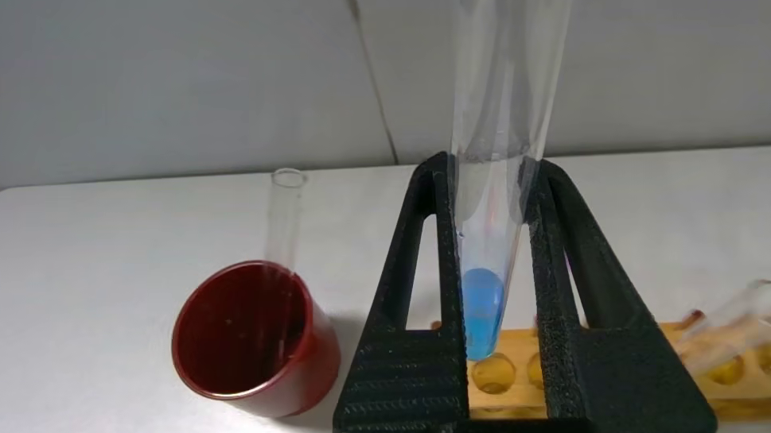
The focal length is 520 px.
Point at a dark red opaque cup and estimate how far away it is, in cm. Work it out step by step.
Location: (249, 311)
Edges: (182, 309), (338, 364)
Size in the image = √((338 − 182)² + (364 − 309)²) = 165 px
True size ≈ 10.5 cm
Distance = focal length × true size ÷ size in the image = 520 × 10.5 ÷ 165 = 33.1 cm
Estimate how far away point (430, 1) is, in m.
0.334
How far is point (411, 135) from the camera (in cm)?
44.3
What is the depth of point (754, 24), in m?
0.338
